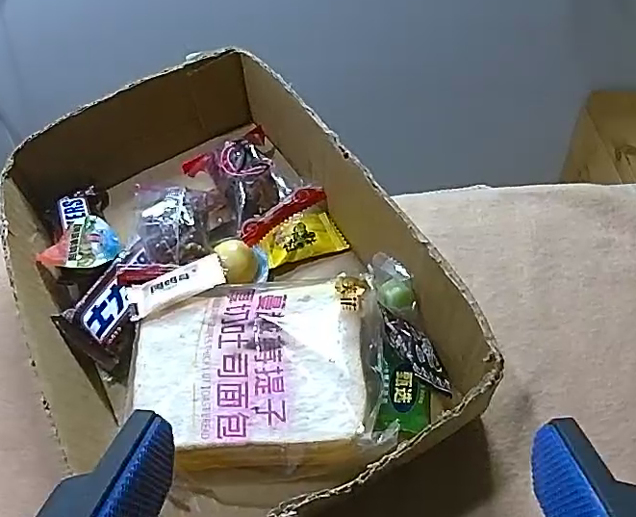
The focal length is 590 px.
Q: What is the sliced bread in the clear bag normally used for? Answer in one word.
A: Eating
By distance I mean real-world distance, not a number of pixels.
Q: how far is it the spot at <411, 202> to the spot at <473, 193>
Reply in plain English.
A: Estimated: 1.5 inches.
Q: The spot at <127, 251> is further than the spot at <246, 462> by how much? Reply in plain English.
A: Roughly 2.6 inches farther from the camera.
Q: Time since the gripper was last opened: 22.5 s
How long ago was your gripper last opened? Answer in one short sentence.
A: My gripper was last opened 22.5 s ago.
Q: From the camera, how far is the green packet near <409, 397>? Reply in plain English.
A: Somewhere near 9.5 inches.
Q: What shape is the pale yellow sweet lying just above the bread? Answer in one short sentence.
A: It is round like a ball.
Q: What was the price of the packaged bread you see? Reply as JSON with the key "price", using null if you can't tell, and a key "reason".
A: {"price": null, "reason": "The price can't be told from the photo."}
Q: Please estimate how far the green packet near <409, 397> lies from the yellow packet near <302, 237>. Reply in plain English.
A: 4.3 inches
